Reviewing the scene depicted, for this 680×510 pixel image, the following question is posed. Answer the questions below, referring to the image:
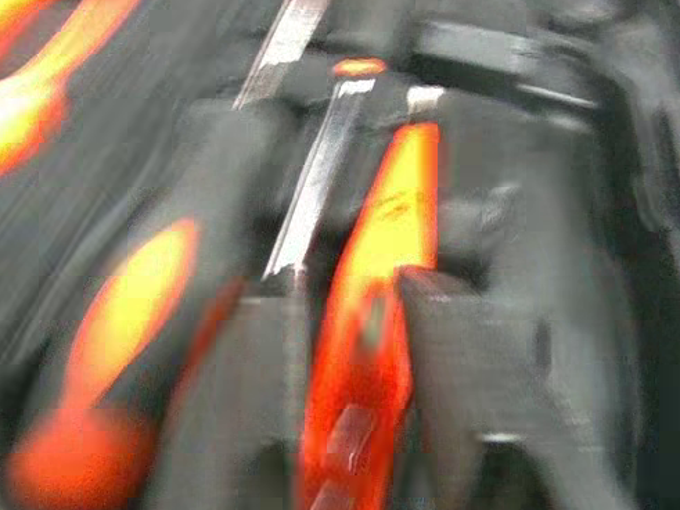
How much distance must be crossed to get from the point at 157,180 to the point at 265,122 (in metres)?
0.032

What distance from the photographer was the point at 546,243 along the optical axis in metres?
0.143

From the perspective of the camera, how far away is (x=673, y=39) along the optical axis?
0.179 m

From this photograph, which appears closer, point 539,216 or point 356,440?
point 356,440

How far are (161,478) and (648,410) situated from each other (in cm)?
10.4

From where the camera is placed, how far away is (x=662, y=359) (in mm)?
122

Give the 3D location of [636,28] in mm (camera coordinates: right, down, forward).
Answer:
(97, -75, 185)

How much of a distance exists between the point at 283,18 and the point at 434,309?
0.386ft

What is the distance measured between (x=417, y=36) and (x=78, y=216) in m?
0.116

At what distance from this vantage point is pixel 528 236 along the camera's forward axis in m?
0.143

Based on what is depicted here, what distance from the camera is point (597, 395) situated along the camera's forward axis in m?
0.122

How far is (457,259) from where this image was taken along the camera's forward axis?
12.8 cm

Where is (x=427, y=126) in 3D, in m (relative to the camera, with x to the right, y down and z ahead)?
(0.022, -0.033, 0.142)

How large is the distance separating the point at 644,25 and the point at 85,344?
195 mm

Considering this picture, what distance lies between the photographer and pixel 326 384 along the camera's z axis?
0.298 ft

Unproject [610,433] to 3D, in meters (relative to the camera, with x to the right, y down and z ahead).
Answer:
(0.056, 0.037, 0.117)

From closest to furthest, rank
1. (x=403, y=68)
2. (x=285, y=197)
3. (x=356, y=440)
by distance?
(x=356, y=440) → (x=285, y=197) → (x=403, y=68)

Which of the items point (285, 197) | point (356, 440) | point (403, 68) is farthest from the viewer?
point (403, 68)

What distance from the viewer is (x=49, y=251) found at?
0.337 ft

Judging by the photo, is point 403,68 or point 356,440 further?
point 403,68

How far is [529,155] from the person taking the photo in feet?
0.530

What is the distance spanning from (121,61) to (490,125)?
0.096 metres
